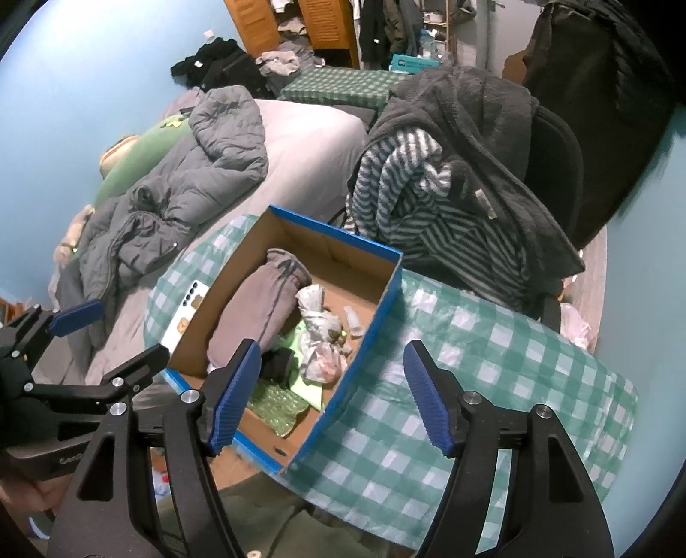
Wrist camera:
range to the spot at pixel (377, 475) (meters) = 0.300
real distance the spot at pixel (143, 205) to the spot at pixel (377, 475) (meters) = 1.128
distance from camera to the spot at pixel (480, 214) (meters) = 0.436
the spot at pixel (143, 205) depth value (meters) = 0.828
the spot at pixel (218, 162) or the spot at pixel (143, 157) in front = spot at pixel (218, 162)
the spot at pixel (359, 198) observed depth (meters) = 0.531
